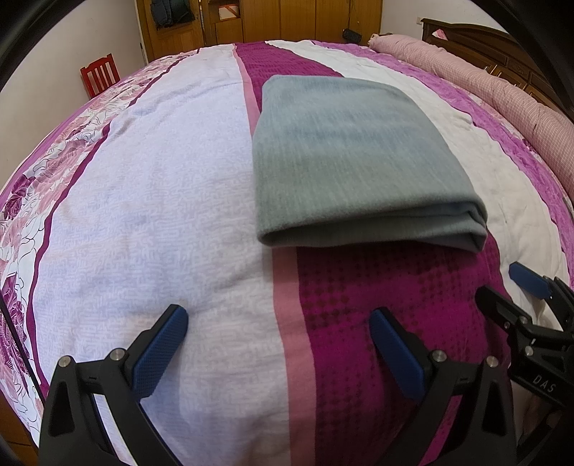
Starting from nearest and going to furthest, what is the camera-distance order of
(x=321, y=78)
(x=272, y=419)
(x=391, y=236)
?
(x=272, y=419) < (x=391, y=236) < (x=321, y=78)

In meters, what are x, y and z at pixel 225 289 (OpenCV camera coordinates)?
(-0.025, 0.022, 0.103)

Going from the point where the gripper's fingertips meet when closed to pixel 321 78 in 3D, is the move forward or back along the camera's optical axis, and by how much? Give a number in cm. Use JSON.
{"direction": "forward", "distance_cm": 4.0}

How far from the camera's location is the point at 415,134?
118 mm

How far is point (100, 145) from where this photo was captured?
18.9cm

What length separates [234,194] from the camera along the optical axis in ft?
0.426

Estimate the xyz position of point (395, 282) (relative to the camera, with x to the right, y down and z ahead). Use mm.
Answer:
(62, 20, 103)

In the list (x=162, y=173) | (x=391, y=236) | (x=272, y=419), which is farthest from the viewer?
(x=162, y=173)

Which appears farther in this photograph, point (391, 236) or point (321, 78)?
point (321, 78)

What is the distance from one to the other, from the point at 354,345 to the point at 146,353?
88mm

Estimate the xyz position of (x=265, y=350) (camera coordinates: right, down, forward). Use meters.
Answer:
(-0.005, 0.047, 0.089)

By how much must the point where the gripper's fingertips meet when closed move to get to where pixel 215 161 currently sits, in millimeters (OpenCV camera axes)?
(-45, -96, 18)

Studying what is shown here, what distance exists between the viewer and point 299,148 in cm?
10.9

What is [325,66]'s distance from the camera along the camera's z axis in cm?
34.5

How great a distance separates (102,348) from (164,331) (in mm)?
55

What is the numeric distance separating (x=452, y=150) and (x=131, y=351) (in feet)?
1.037

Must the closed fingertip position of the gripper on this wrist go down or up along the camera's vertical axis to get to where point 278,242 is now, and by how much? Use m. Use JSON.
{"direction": "up", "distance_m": 0.035}

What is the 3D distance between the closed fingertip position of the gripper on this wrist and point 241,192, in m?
0.070

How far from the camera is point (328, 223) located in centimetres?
9.3

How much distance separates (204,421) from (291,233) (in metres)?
0.095

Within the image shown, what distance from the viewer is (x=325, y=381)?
81 mm

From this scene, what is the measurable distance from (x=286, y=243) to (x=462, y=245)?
4.35 inches

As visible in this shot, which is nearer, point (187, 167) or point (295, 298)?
point (295, 298)

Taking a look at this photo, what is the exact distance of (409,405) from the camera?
0.070m

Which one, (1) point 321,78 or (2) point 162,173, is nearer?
(2) point 162,173

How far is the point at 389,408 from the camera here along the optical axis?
0.234ft

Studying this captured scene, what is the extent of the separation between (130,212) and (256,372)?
0.422ft
